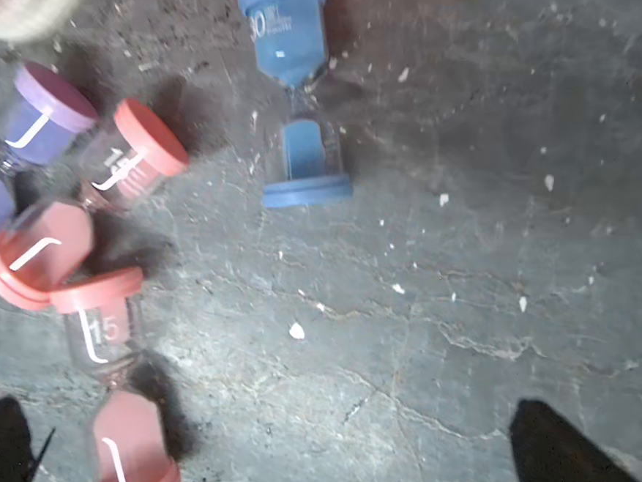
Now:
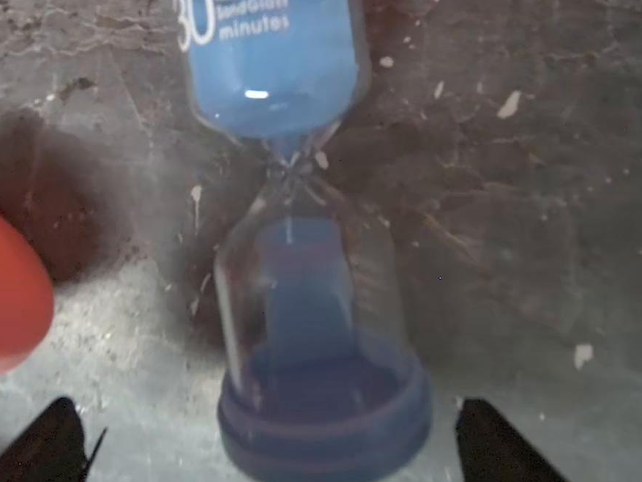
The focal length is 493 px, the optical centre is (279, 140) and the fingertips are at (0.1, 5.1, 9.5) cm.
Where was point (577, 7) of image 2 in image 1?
[435, 29]
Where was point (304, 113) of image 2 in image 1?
[300, 63]
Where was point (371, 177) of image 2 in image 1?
[337, 108]
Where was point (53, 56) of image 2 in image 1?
[192, 51]
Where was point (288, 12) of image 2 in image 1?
[292, 23]
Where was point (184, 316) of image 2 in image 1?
[246, 174]
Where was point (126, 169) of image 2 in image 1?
[222, 103]
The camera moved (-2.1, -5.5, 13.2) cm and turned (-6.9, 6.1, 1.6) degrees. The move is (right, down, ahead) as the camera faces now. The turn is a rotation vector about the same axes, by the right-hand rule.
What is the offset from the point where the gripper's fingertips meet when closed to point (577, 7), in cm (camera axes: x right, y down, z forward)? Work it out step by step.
Same point in image 1: (435, 29)
Lens distortion: small
Without the rotation = (435, 29) rotated by (6.9, -6.1, -1.6) degrees = (379, -35)
Parallax in x = 379 - 577 = -198 px
Pixels from centre = 379 - 279 = 100 px
Depth = (focal length * move right - pixels from centre * move ahead) / parallax = (493 * (-2.1) - 100 * 13.2) / (-198) = (-1035.3 - 1320) / (-198) = -2355.3 / (-198) = 11.9 cm
Right of the camera: about 7.2 cm
Down from the camera: about -3.0 cm
From the fingertips = (right, down, depth) - fingertips = (7.2, -3.0, 11.9) - (0.1, 5.1, 9.5) = (7.1, -8.1, 2.4) cm
Would closing now pinch that exact spot? no
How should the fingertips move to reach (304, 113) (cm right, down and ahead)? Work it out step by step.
Same point in image 1: (300, 63)
Lens distortion: small, but non-square pixels can throw off triangulation
Depth by eye: about 9.0 cm
Right of the camera = (x - centre x) * depth / focal length = (304 - 279) * 9.0 / 493 = 0.5 cm
Down from the camera = (y - centre y) * depth / focal length = (113 - 140) * 9.0 / 493 = -0.5 cm
From the fingertips = (right, down, depth) - fingertips = (0.5, -0.5, 9.0) - (0.1, 5.1, 9.5) = (0.4, -5.6, -0.5) cm
Would closing now pinch that exact spot? no
